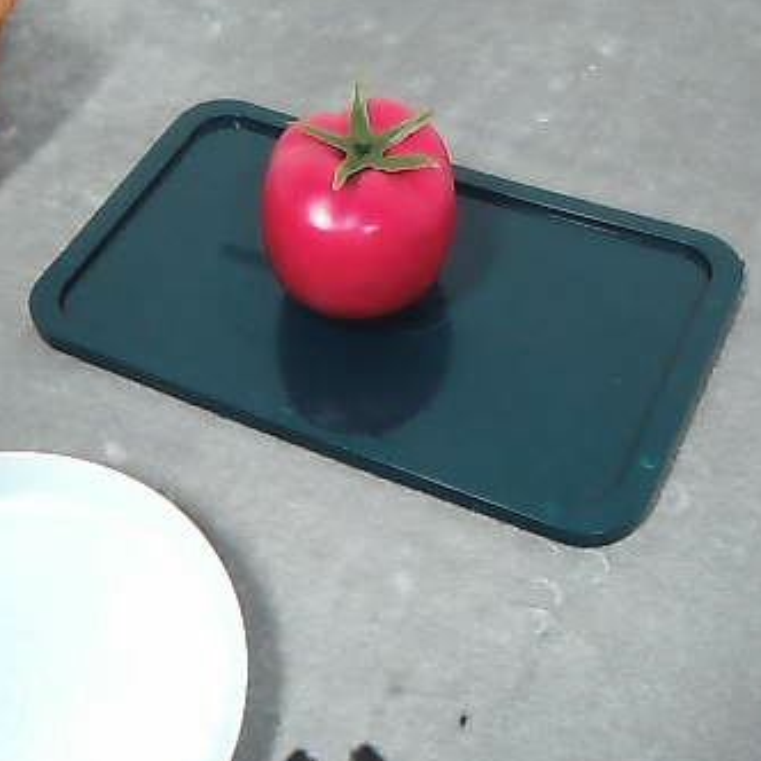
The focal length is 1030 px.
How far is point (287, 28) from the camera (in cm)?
54.3
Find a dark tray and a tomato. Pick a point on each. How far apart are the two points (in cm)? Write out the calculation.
Dark tray: at (530, 395), depth ~ 40.3 cm
Tomato: at (358, 216), depth ~ 37.7 cm
Difference across the image ~ 9.2 cm
Depth difference = 40.3 - 37.7 = 2.6 cm
Total distance = sqrt(difference across the image**2 + depth difference**2) = sqrt(9.2**2 + 2.6**2) = 9.6 cm
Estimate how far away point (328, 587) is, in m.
0.367
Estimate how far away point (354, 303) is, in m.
0.398
